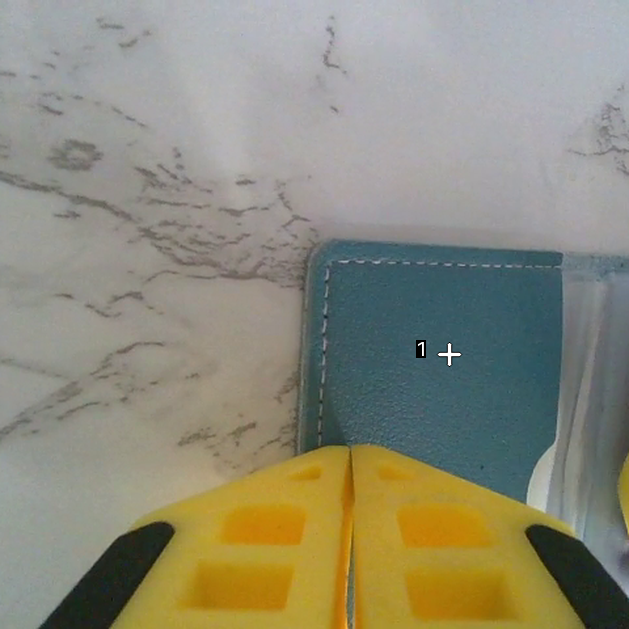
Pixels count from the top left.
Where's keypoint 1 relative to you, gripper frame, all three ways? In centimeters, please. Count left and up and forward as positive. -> [-2.0, +1.5, +1.7]
